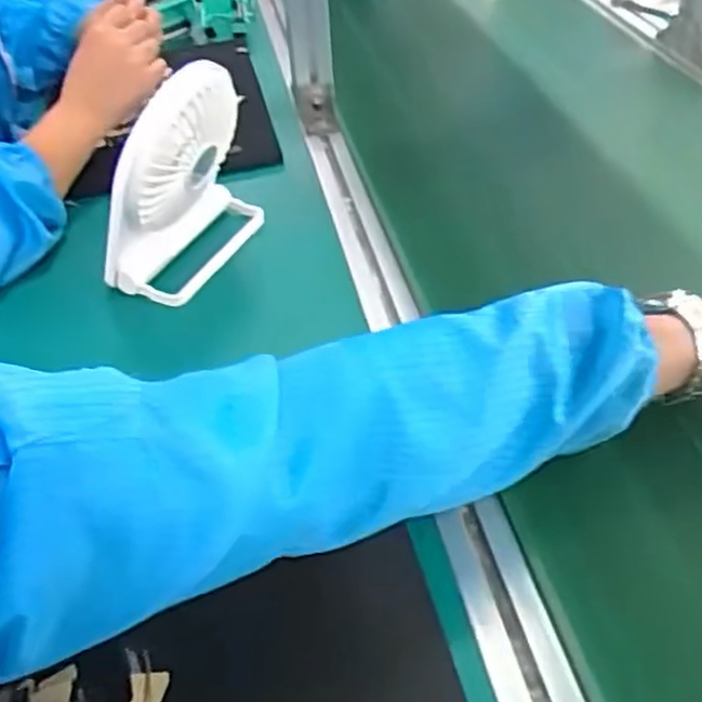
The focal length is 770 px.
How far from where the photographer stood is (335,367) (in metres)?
0.37

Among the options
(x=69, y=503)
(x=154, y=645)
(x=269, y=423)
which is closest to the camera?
(x=69, y=503)

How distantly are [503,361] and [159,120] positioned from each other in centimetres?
29.4

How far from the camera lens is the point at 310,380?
36.5 cm

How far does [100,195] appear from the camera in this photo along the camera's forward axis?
731mm

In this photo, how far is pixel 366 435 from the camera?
0.36m

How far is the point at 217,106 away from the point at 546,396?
0.33 meters

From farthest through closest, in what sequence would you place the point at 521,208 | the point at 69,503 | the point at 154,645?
the point at 521,208, the point at 154,645, the point at 69,503

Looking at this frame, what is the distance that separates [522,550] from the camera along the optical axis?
0.43 meters

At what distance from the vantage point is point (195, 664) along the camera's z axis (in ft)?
1.23

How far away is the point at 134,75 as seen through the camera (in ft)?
2.42

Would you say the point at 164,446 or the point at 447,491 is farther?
the point at 447,491

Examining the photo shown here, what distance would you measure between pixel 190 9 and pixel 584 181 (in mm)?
576

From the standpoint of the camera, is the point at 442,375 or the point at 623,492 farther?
the point at 623,492

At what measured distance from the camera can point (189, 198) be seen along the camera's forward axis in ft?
1.99

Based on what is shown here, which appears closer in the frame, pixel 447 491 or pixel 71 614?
pixel 71 614

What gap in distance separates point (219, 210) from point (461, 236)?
0.35 meters

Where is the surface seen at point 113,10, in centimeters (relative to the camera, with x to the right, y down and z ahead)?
(-23.2, -33.3, 74.2)

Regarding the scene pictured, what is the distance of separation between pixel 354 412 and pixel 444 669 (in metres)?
0.13

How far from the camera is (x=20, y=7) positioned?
97.7cm

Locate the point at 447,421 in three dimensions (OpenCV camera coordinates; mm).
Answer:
(47, 34, 378)

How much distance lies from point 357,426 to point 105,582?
0.428 feet

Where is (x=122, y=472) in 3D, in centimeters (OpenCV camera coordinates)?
(-8.7, 4.6, 29.2)
